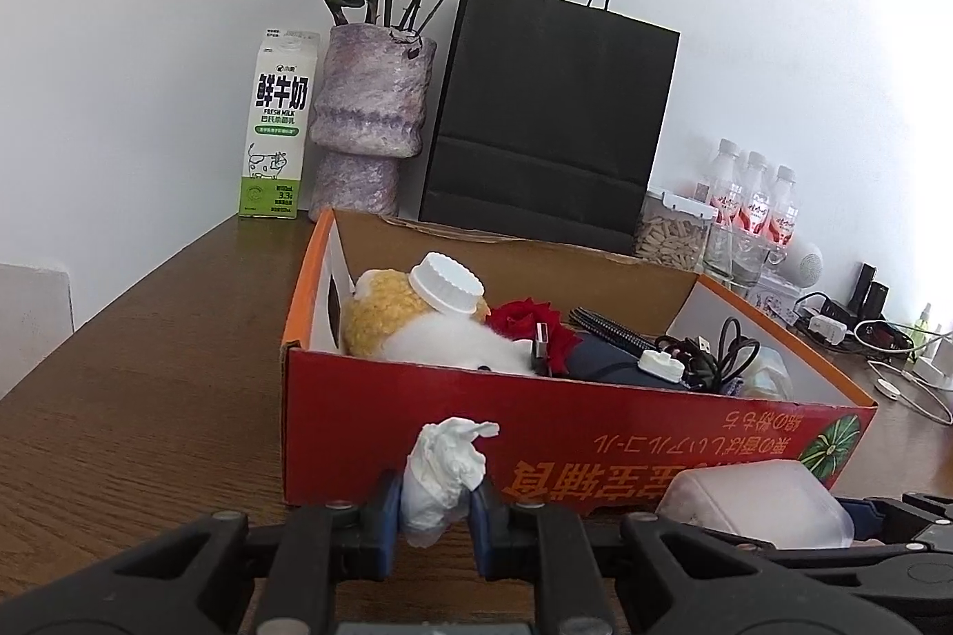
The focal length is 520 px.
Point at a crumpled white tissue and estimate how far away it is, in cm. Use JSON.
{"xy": [445, 473], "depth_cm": 12.8}
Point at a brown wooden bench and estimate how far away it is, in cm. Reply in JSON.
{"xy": [96, 390], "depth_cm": 23.3}
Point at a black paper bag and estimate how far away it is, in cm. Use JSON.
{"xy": [551, 114], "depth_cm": 52.8}
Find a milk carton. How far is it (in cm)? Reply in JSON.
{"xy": [278, 132], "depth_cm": 54.1}
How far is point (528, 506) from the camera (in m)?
0.103
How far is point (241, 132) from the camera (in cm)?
62.3
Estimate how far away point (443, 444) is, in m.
0.134
